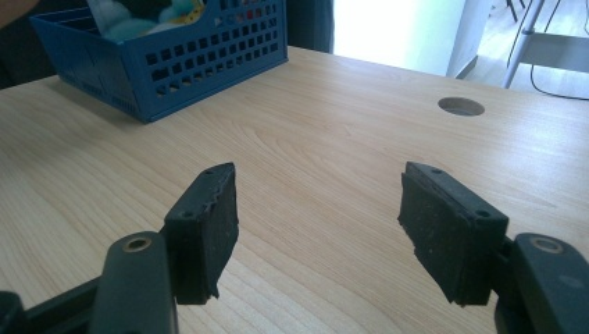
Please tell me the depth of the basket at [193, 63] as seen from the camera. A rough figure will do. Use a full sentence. In camera coordinates, the basket at [193, 63] has a depth of 36 cm.
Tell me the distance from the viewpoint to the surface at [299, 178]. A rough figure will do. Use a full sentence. The distance from the camera to the surface at [299, 178] is 26 cm.
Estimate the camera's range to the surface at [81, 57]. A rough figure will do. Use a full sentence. In camera coordinates, the surface at [81, 57] has a depth of 37 cm.
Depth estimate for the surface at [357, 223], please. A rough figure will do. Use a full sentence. The depth of the surface at [357, 223] is 22 cm.
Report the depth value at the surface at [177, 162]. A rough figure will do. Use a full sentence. In camera coordinates, the surface at [177, 162] has a depth of 28 cm.
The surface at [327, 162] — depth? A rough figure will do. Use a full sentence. From the look of it, the surface at [327, 162] is 27 cm from the camera.
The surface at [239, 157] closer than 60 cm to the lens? yep
